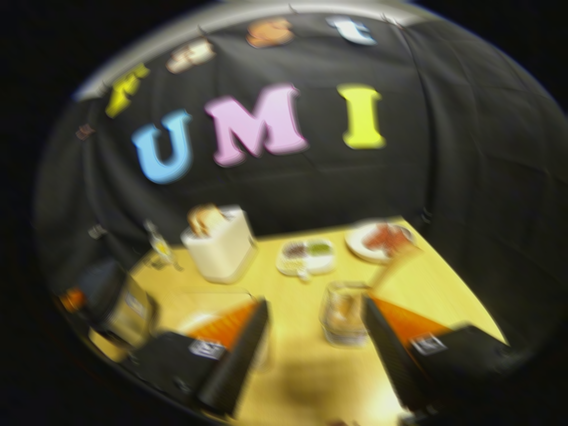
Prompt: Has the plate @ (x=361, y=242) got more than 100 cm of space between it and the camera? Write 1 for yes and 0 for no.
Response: 0

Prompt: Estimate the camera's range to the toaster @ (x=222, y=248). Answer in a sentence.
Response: By my estimate, the toaster @ (x=222, y=248) is 47.1 cm from the camera.

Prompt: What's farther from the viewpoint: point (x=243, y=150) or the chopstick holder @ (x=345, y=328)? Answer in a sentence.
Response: Between point (x=243, y=150) and the chopstick holder @ (x=345, y=328), the more distant from the lens is point (x=243, y=150).

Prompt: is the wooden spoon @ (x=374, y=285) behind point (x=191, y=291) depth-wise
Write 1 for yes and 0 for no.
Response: 0

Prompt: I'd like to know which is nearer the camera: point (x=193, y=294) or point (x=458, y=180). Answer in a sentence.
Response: Between point (x=193, y=294) and point (x=458, y=180), the one more in the foreground is point (x=193, y=294).

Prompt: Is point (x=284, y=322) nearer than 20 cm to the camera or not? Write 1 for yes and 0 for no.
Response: 0

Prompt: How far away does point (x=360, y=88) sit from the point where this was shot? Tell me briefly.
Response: The distance between the lens and point (x=360, y=88) is 57.8 cm.

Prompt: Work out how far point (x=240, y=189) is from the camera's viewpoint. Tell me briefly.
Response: The camera sees point (x=240, y=189) at a depth of 73.3 cm.

